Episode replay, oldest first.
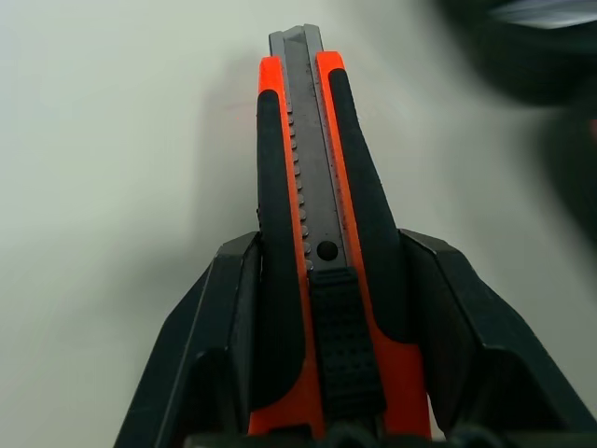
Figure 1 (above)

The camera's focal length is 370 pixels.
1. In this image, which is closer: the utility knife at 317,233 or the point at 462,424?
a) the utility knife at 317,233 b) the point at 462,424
b
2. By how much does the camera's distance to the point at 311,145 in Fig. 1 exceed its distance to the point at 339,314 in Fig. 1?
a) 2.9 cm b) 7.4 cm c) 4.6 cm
a
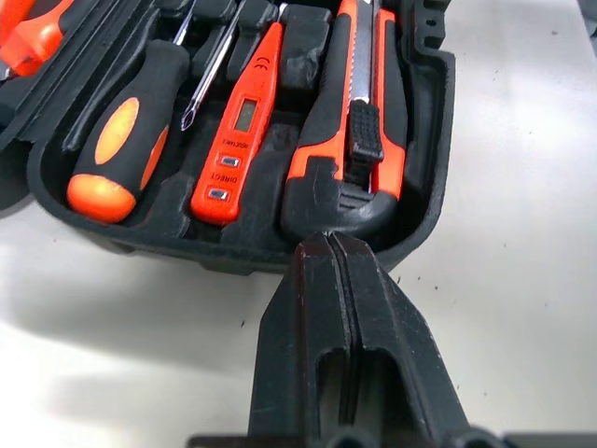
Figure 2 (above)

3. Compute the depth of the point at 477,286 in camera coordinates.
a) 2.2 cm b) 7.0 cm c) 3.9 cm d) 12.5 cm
d
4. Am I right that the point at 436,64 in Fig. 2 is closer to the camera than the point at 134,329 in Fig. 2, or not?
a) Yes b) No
b
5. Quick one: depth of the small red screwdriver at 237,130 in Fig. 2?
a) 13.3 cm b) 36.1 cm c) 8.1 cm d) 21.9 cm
a
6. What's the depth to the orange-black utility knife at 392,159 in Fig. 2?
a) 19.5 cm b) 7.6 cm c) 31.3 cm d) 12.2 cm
d
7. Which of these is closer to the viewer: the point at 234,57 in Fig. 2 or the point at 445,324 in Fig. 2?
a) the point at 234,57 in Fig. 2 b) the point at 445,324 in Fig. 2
b
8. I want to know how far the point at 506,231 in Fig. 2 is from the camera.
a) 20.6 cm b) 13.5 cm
b
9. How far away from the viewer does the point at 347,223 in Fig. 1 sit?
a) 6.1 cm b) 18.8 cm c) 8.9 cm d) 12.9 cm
c
